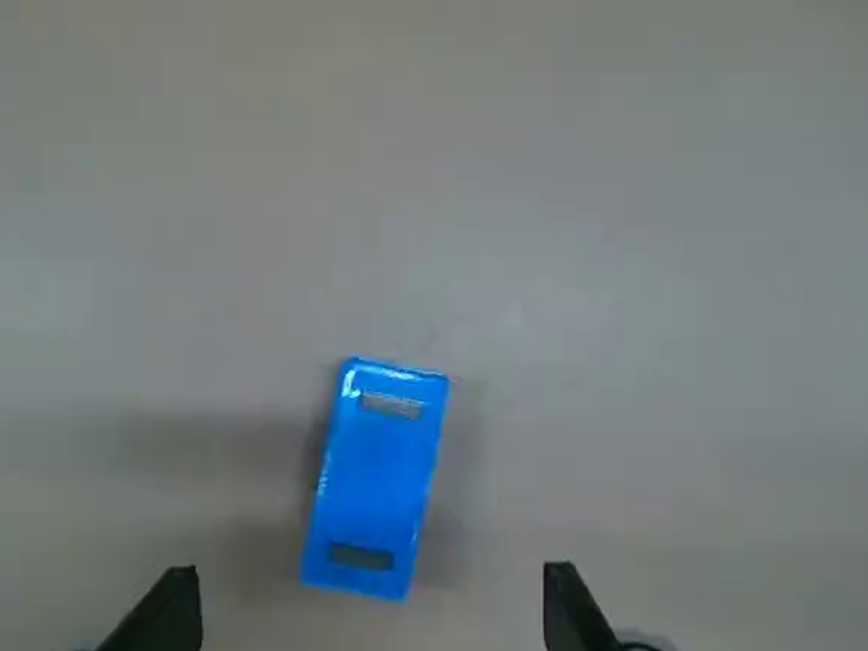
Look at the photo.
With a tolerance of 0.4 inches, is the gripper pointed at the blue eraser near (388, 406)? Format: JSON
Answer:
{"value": false}
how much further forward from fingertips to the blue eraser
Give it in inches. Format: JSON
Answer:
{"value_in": 4.6}
